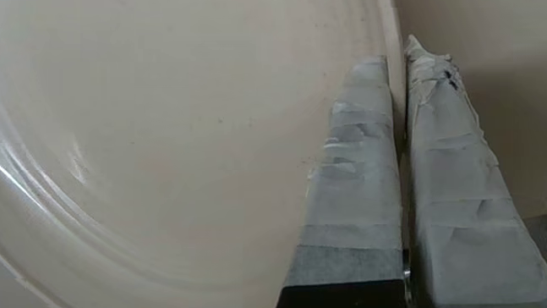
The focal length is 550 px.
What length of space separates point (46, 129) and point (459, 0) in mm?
161

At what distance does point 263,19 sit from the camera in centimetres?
16.8

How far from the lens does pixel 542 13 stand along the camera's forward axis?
159 millimetres

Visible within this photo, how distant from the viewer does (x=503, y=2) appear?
162mm

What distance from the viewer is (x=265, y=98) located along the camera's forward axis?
0.583ft

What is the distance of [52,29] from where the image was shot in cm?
20.5

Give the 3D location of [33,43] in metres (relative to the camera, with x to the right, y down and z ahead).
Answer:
(-0.087, -0.041, 0.209)

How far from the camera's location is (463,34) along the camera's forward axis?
0.171m

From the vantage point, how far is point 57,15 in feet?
0.663

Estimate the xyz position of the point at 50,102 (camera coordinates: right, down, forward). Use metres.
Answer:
(-0.083, -0.020, 0.216)

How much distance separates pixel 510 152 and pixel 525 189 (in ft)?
0.048

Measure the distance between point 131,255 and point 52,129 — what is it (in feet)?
0.185

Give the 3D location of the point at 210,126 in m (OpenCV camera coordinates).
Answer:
(-0.021, -0.010, 0.194)

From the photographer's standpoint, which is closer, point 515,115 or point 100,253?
point 515,115

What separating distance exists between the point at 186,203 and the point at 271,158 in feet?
0.140

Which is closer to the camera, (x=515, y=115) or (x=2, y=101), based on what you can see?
(x=515, y=115)

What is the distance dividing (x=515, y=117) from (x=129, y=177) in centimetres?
14.2

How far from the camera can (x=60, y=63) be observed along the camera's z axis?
0.685 feet

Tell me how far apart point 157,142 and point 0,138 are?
0.066 m

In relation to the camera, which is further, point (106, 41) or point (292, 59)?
point (106, 41)

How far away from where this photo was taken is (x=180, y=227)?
0.209 m
